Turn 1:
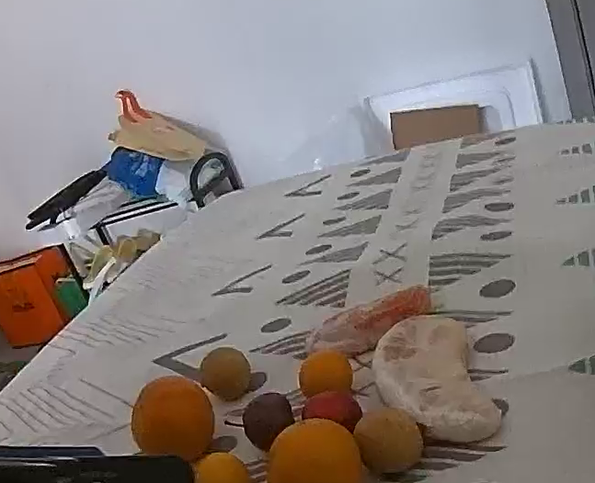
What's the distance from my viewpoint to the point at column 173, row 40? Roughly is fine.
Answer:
198 cm.
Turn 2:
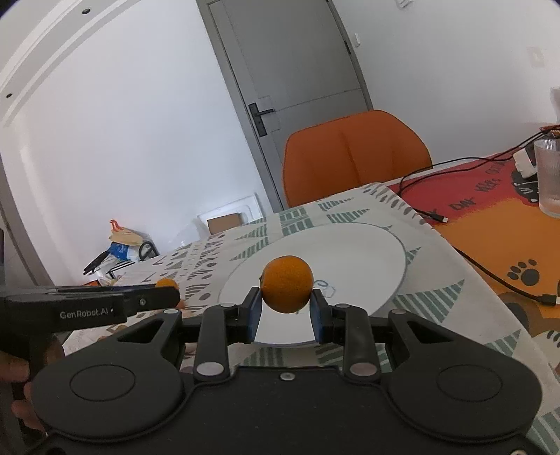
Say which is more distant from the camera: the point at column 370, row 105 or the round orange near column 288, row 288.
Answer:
The point at column 370, row 105.
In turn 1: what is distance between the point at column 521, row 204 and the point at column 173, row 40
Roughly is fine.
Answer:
175 cm.
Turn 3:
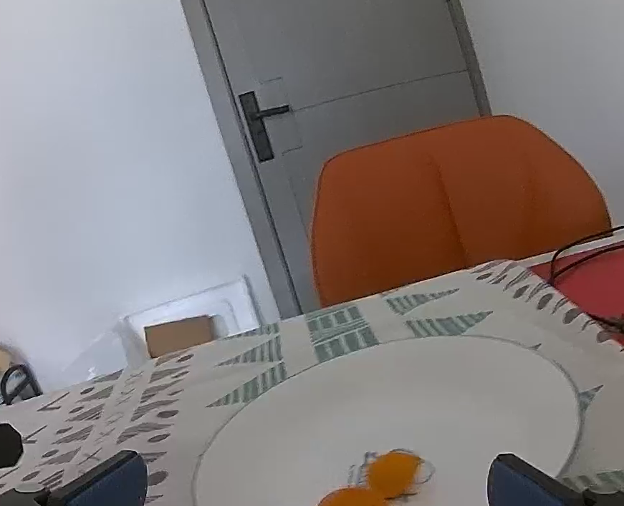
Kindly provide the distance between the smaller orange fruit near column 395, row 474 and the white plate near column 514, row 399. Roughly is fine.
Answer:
9 cm.
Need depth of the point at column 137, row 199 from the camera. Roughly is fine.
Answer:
174 cm.
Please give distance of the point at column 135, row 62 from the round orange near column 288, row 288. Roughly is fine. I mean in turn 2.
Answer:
209 cm.
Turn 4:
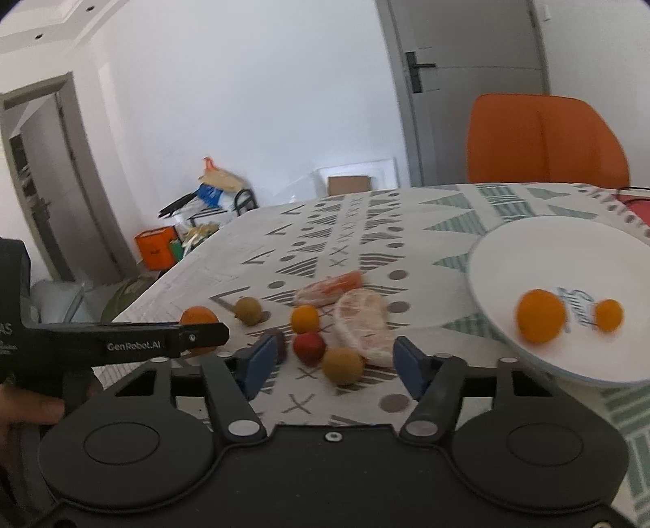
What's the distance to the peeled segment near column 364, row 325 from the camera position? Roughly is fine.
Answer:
22 cm.
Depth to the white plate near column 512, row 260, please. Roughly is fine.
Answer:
23 cm.
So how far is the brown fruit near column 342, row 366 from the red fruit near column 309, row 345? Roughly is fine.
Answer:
3 cm.
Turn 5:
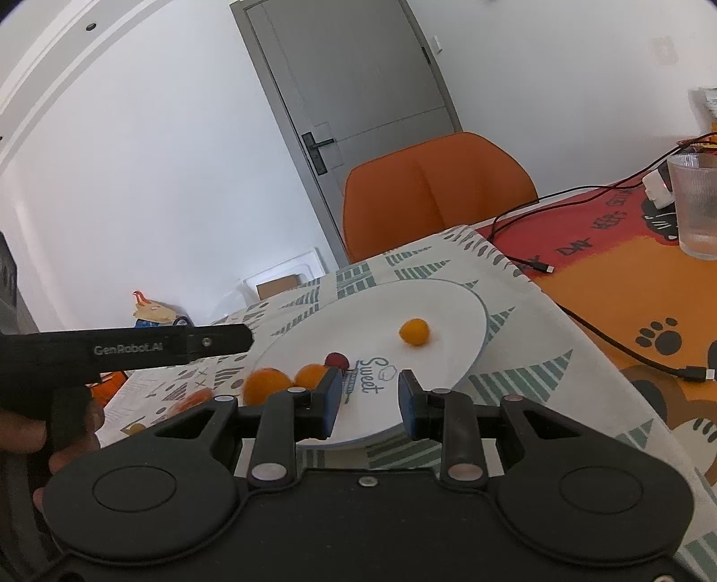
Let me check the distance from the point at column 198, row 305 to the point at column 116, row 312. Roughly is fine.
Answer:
69 cm.
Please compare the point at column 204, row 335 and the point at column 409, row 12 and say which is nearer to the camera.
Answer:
The point at column 204, row 335.
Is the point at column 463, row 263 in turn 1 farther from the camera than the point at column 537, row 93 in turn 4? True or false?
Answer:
False.
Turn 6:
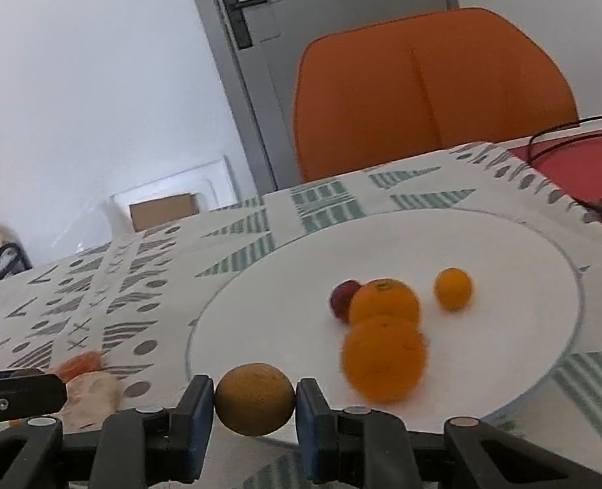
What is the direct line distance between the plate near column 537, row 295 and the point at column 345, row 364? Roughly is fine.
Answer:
11 cm.
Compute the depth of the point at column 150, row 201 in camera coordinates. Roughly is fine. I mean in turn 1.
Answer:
199 cm.
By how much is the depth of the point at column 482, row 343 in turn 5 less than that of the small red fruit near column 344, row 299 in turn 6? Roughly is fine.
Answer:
9 cm.
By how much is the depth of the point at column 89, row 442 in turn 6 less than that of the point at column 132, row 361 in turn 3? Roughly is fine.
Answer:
158 cm.
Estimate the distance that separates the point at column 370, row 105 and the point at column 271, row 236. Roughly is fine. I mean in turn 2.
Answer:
151 cm.
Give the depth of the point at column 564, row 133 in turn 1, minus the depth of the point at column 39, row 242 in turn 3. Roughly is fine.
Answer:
-125 cm.
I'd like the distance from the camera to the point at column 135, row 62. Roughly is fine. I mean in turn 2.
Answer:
137 cm.
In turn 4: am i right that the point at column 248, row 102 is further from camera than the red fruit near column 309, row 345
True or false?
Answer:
True.
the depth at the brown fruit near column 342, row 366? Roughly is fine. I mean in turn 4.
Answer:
19 cm.
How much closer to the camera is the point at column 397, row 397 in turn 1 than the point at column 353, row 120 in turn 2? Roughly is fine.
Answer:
54 cm.
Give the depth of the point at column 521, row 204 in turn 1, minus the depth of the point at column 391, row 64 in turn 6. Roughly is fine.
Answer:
-37 cm.
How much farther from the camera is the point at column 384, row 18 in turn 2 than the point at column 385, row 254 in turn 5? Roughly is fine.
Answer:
31 cm.
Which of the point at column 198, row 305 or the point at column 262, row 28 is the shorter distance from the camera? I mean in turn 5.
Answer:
The point at column 262, row 28.
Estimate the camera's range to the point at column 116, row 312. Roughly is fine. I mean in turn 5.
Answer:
181 cm.
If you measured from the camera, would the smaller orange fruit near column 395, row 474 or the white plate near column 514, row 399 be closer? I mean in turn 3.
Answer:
The smaller orange fruit.
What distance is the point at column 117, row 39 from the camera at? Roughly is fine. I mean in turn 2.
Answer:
126 cm.
